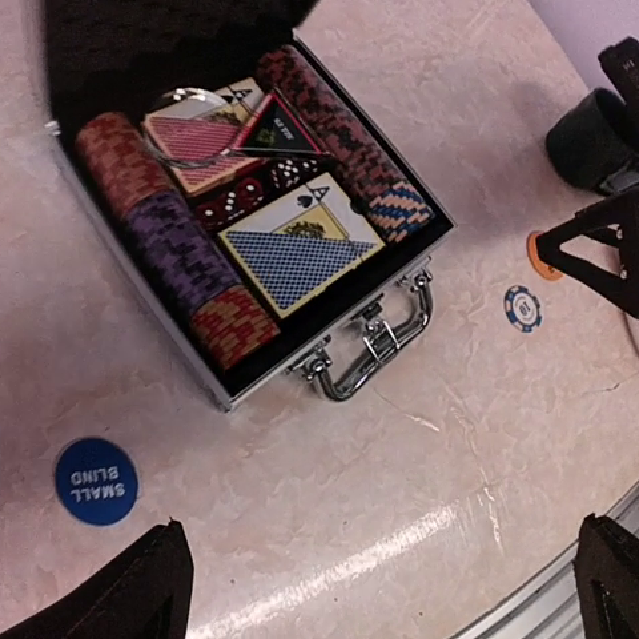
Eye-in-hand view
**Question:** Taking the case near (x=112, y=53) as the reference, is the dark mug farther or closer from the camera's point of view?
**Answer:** farther

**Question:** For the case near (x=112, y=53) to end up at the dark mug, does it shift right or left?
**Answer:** right

